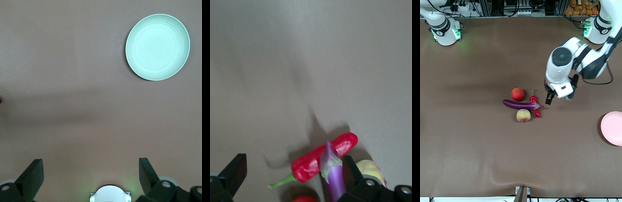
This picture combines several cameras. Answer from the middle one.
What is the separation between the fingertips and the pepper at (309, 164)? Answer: Around 12.8 centimetres.
